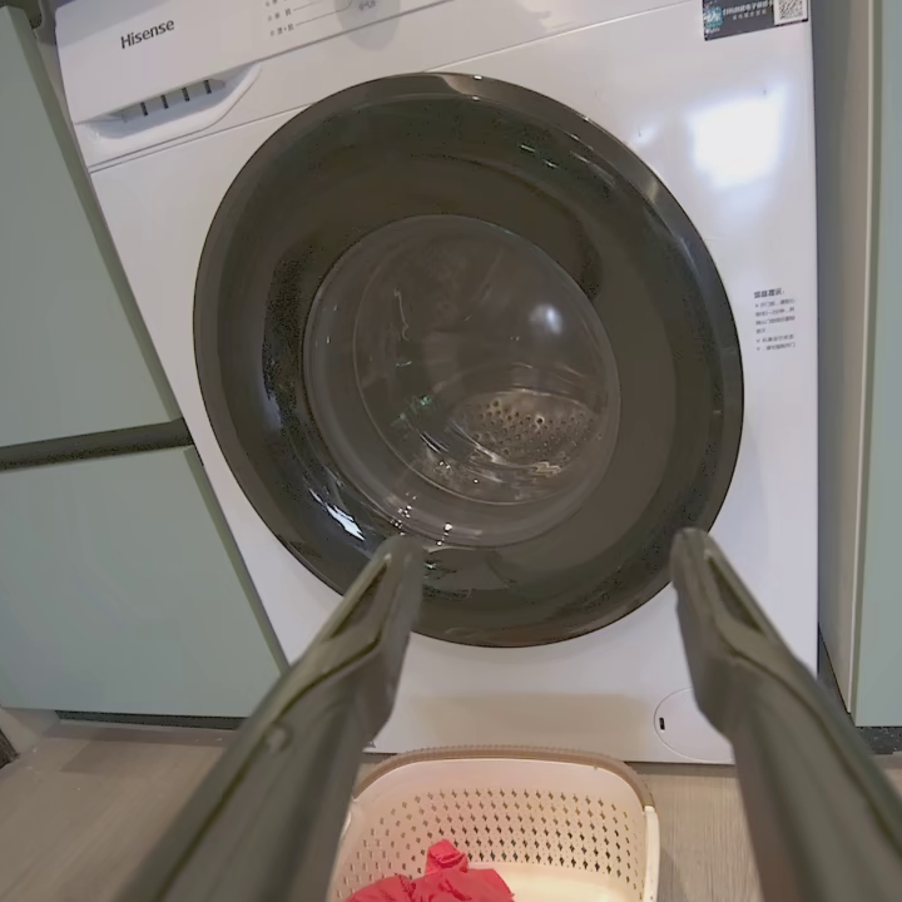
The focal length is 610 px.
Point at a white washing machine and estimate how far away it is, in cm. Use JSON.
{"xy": [742, 152], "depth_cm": 42.3}
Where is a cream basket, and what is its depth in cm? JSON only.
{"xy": [519, 802], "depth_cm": 60.1}
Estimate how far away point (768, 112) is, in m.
0.410
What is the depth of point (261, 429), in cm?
58.3
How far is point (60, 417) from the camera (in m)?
0.650
